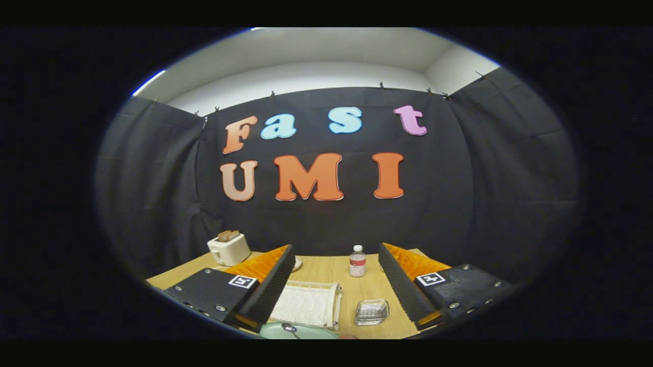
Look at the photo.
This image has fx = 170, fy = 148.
(1) Quick one: depth of the surface at (304,305) (centimeters)? Round it.
Solution: 40
(2) Range to the wooden table located at (365,293) (centimeters)? Round it.
Solution: 48
(3) For this image, is the small bottle located at (358,261) less than 28 cm away from the camera? (yes/no)
Solution: No.
(4) When you look at this photo, can you tell me which of the two, the white toaster located at (229,248) or the surface at (392,196), is positioned farther away from the camera that took it?
Solution: surface at (392,196)
(5) What distance is the surface at (252,291) from the camera at (centimeters)? Round it.
Solution: 7
